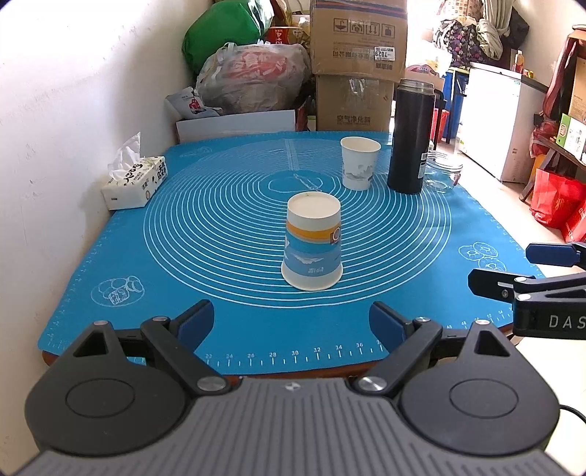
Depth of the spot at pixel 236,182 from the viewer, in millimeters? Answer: Looks like 497 mm.
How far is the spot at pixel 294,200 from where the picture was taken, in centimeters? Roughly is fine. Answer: Around 26 cm.
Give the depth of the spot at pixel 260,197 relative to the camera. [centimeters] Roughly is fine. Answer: The camera is 45 cm from the spot at pixel 260,197.
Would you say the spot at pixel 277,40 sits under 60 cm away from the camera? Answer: No.
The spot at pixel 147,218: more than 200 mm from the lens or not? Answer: Yes.
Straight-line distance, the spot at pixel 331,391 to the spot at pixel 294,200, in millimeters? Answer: It comes to 220 mm.
